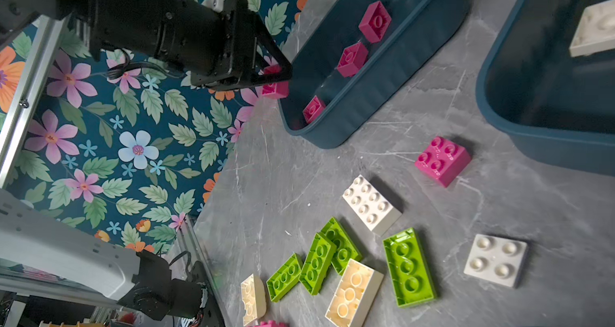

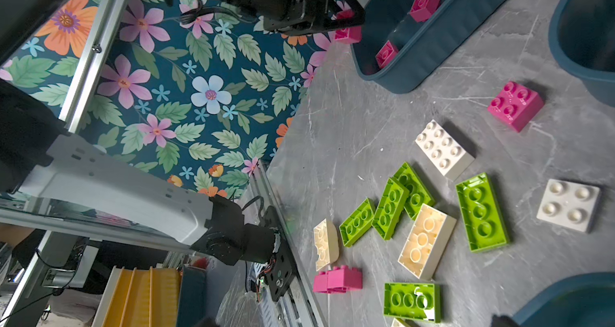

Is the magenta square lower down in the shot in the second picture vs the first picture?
No.
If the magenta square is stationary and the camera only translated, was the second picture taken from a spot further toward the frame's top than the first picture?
No.
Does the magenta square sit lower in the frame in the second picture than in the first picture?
No.
